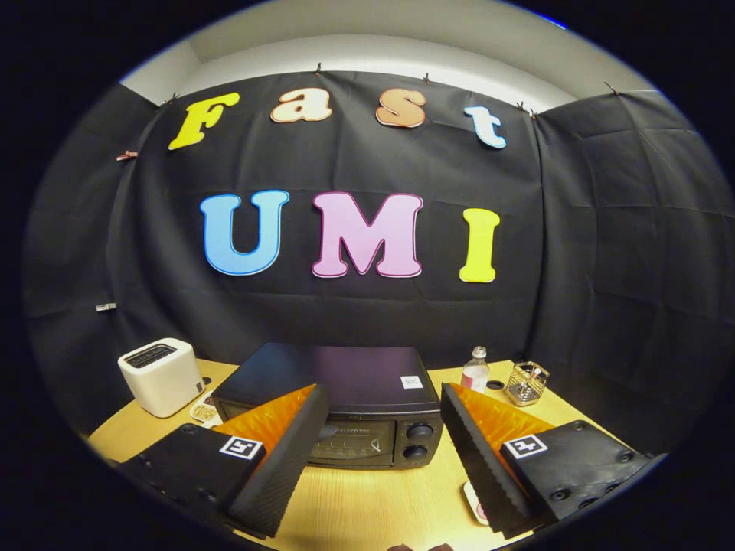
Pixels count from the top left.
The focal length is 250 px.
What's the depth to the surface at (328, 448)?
Roughly 27.1 centimetres
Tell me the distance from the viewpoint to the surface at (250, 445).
Roughly 6.3 centimetres
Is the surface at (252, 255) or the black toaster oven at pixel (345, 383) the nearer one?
The black toaster oven at pixel (345, 383)
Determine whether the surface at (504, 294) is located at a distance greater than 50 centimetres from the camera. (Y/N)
Y
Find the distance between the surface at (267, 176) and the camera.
Roughly 75.2 centimetres
